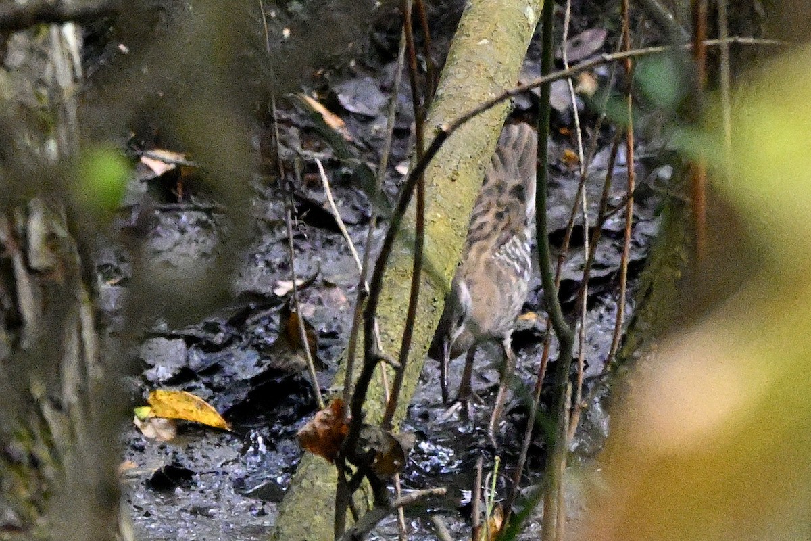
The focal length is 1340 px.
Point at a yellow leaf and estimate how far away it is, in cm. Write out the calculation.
Pixel: (185, 408)
Edge pixels: (149, 397), (230, 426)
Size in the image = sqrt((230 - 149)**2 + (426 - 397)**2) = 86 px
Physical size ~ 5.7 cm
Depth = focal length * physical size / size in the image = 1340 * 5.7 / 86 = 88.8 cm
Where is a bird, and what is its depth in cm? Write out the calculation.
Pixel: (492, 264)
Edge pixels: (463, 403), (522, 123)
Size in the image = sqrt((522 - 463)**2 + (403 - 123)**2) = 286 px
Physical size ~ 24.1 cm
Depth = focal length * physical size / size in the image = 1340 * 24.1 / 286 = 112.9 cm
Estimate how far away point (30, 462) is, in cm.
55.9
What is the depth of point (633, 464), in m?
0.46
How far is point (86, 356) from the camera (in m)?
0.55
